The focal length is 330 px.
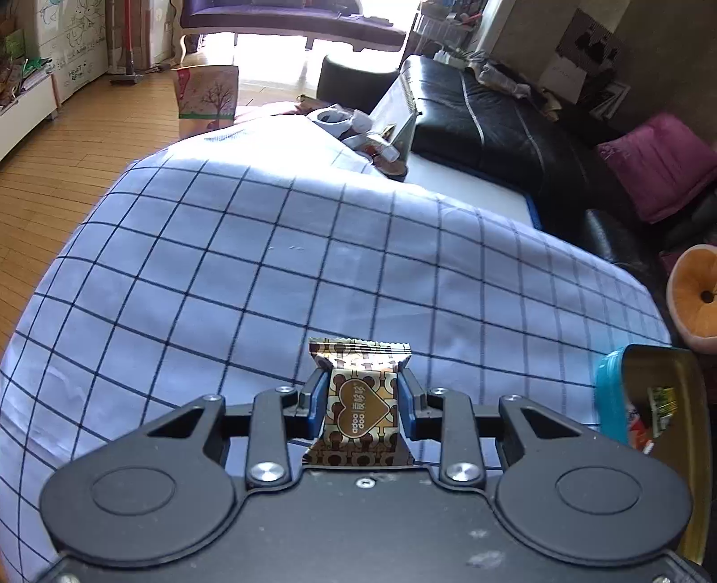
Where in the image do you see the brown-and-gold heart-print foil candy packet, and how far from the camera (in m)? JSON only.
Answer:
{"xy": [361, 404], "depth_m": 0.133}

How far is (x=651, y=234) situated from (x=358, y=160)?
1.339m

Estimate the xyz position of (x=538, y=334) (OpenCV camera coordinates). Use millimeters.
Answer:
(137, 32, 246)

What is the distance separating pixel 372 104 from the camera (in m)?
1.327

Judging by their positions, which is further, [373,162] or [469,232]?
[373,162]

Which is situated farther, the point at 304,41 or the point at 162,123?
the point at 304,41

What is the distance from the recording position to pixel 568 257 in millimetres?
303

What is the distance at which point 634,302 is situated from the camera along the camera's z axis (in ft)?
1.009

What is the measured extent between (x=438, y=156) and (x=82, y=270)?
94.2cm

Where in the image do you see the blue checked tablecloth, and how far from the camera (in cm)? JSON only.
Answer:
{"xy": [269, 269], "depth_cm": 21.7}

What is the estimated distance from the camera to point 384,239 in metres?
0.247

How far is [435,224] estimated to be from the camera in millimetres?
263

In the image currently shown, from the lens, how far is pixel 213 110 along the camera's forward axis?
54.1cm

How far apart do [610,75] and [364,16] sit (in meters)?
1.633

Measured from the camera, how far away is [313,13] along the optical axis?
4.996 feet

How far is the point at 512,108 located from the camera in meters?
1.201

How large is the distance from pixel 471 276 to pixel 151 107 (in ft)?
5.957

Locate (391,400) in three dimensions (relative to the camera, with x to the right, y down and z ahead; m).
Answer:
(0.010, 0.044, 0.135)
